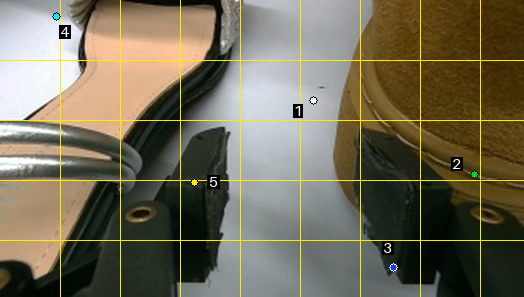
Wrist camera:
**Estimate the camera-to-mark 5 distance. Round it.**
~7 centimeters.

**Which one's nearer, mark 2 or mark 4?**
Mark 2.

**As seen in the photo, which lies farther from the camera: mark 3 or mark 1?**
Mark 1.

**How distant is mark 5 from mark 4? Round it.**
~21 centimeters.

